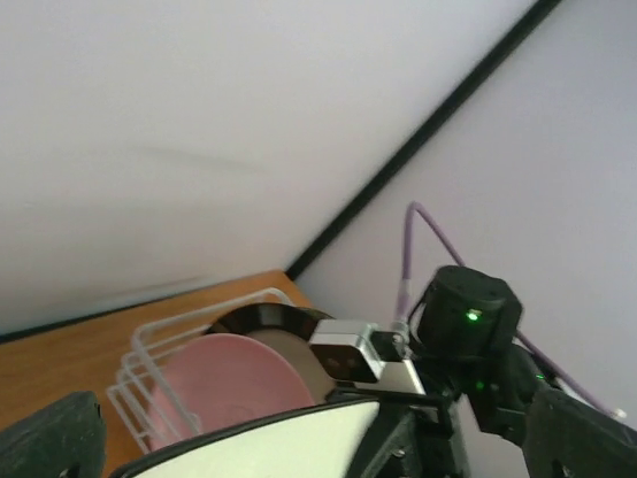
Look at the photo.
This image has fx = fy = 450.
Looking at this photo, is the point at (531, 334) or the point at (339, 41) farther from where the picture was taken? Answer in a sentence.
Checking the point at (531, 334) against the point at (339, 41), the farther from the camera turns out to be the point at (531, 334).

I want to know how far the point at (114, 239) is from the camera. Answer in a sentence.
The camera's distance to the point at (114, 239) comes out to 49.7 centimetres.

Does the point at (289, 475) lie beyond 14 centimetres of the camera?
yes

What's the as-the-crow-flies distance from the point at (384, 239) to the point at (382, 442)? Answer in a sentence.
The point at (384, 239) and the point at (382, 442) are 76.6 centimetres apart.

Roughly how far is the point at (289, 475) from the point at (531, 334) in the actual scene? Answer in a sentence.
The actual distance between the point at (289, 475) and the point at (531, 334) is close to 84.0 centimetres.

